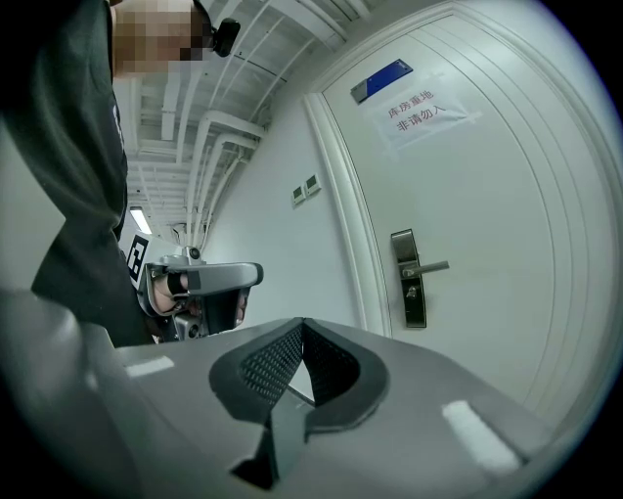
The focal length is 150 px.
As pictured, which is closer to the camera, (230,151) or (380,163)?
(380,163)

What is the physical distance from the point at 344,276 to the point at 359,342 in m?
0.558

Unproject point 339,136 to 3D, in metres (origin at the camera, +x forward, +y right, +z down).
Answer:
(0.563, 0.128, -0.508)

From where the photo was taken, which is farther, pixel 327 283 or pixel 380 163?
pixel 327 283

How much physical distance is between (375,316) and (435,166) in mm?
558

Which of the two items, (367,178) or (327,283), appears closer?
(367,178)

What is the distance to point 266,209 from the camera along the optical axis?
102.9 centimetres

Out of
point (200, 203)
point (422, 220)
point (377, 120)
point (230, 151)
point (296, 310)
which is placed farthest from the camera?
point (200, 203)

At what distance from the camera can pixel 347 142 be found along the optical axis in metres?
0.546

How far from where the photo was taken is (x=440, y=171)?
33.5 cm

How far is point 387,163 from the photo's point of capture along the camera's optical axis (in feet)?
1.472

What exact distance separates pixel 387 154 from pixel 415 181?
0.144 m

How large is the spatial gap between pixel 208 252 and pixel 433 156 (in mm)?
3836

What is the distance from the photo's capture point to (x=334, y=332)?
0.084 m

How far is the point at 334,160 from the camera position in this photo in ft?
1.898

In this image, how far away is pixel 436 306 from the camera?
1.237 ft

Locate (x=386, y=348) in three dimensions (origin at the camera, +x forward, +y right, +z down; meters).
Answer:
(0.064, 0.039, 0.051)

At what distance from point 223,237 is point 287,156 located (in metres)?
1.602

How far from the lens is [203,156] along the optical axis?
1.073 m

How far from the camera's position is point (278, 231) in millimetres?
933

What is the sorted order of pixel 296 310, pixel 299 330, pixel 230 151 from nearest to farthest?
pixel 299 330
pixel 296 310
pixel 230 151

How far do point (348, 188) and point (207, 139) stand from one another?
4.231 ft

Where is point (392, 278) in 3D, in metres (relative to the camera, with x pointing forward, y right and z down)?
(0.480, 0.286, 0.102)
